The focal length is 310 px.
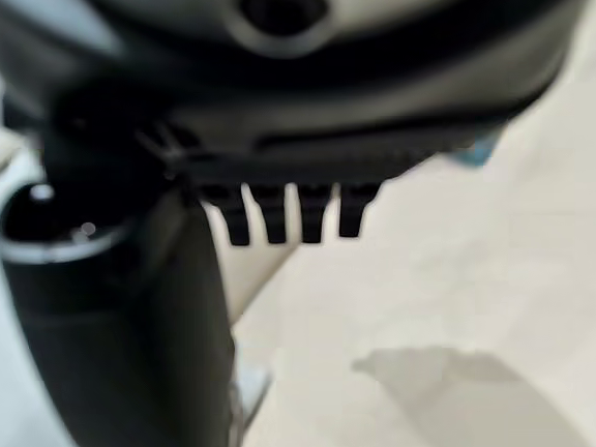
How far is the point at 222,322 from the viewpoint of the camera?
9.4 cm

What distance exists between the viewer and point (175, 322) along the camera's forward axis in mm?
71

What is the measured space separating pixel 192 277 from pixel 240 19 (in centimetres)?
5.5

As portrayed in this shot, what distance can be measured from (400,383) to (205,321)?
268 mm

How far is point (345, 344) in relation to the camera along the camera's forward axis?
329mm

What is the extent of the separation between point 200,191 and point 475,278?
313 millimetres

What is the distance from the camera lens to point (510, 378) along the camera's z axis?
9.40 inches

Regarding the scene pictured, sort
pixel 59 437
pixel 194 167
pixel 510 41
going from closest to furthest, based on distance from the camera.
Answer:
pixel 510 41 → pixel 194 167 → pixel 59 437

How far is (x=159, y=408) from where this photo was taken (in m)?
0.07

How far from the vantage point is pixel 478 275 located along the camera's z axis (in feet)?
1.02

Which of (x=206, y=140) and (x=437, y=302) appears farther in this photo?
(x=437, y=302)

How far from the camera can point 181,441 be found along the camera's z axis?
81 mm

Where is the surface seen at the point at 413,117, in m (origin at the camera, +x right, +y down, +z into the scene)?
(0.021, -0.020, 0.059)

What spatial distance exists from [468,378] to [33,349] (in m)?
0.30

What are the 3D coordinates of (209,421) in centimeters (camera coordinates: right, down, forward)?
(-2.6, 5.8, 8.8)

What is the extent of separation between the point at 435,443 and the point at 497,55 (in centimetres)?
29.4

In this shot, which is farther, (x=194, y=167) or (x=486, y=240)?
(x=486, y=240)

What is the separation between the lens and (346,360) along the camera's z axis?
0.32 m

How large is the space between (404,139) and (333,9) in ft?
0.09

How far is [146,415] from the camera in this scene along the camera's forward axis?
0.237 ft

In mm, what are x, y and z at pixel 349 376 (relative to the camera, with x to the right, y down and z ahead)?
(52, 156, 308)

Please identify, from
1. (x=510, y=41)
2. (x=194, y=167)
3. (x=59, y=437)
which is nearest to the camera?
(x=510, y=41)

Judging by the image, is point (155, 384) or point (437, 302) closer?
point (155, 384)
